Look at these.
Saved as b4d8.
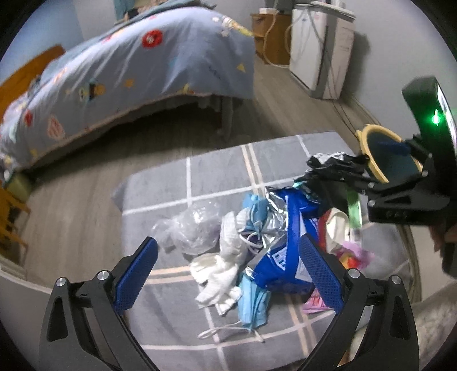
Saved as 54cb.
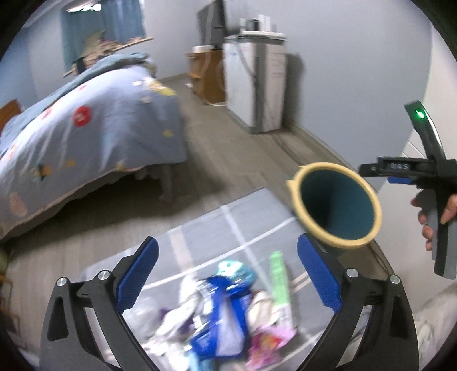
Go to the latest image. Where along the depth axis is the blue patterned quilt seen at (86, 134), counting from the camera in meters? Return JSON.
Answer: {"answer_m": 0.437}
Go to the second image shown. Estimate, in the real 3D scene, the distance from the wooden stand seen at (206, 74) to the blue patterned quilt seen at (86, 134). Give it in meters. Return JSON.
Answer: {"answer_m": 1.142}
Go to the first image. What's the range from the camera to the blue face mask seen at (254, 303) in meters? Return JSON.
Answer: {"answer_m": 0.182}
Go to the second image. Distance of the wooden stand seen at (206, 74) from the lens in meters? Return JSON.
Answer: {"answer_m": 1.233}
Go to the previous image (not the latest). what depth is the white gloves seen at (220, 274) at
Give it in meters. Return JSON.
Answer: {"answer_m": 0.210}
